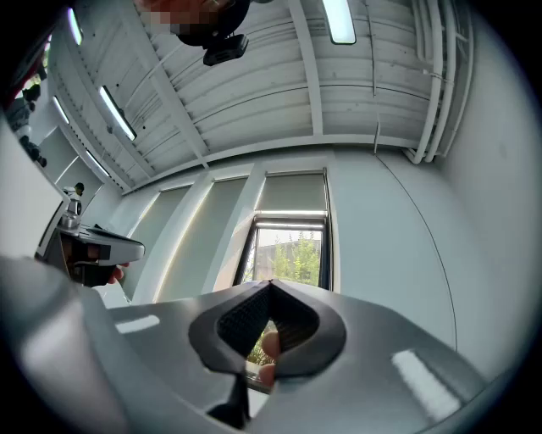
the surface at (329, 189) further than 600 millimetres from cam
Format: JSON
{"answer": true}
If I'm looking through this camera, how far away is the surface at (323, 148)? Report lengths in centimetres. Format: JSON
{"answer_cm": 140.1}
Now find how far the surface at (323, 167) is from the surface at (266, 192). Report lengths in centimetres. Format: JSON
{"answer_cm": 74.7}
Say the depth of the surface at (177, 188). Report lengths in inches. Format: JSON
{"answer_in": 89.2}
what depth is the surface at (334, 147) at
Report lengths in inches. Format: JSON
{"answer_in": 54.2}
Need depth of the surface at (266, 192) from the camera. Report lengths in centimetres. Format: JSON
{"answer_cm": 147.9}
